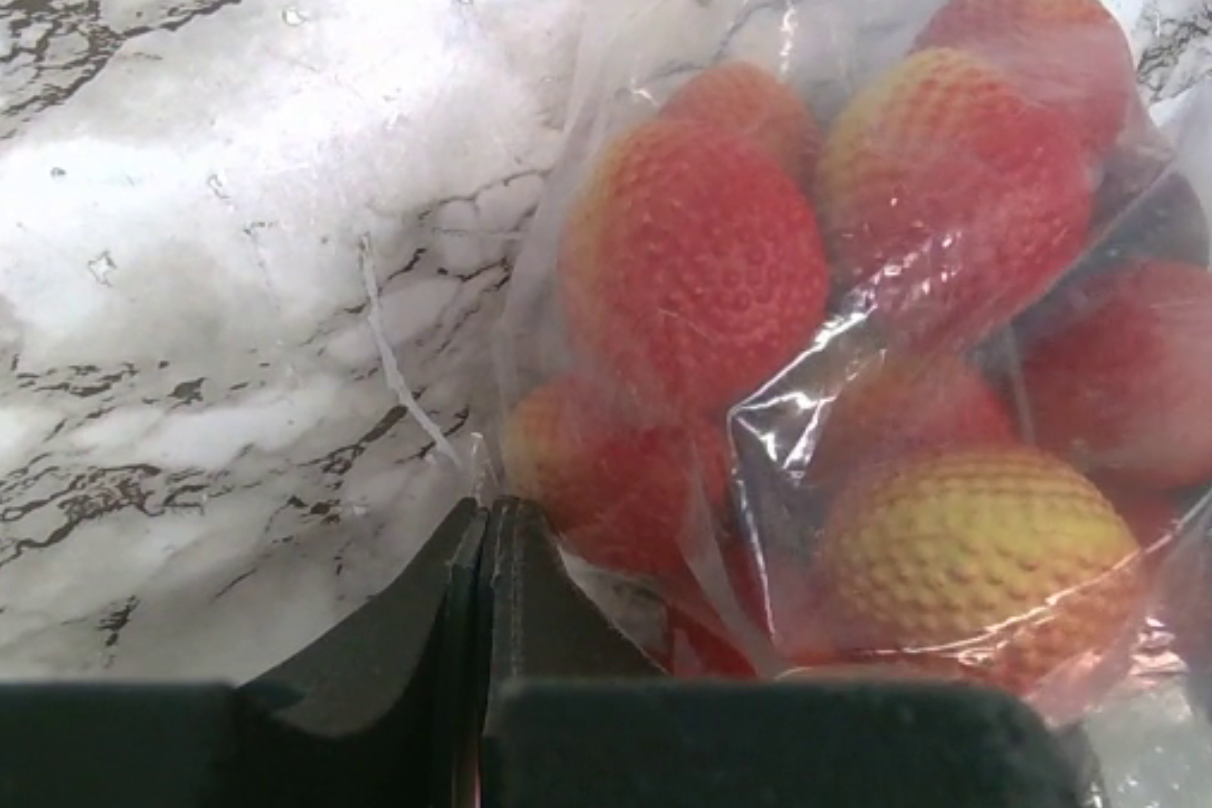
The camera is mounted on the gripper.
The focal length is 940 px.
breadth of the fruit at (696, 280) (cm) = 3.6
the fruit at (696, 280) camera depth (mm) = 119
